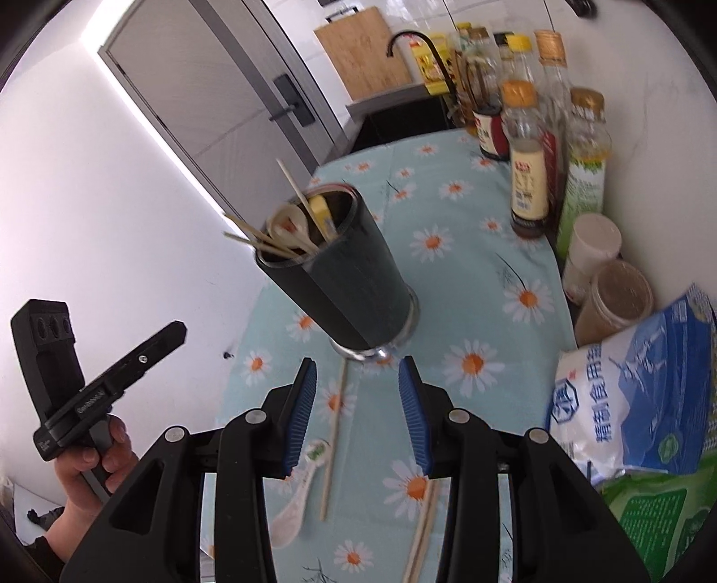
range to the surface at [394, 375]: 29.0 centimetres
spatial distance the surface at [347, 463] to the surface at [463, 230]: 33.4 centimetres
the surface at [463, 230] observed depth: 36.4 centimetres
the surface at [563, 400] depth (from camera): 17.1 centimetres
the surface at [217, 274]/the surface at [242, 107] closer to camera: the surface at [242, 107]
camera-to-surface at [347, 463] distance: 25.0 centimetres
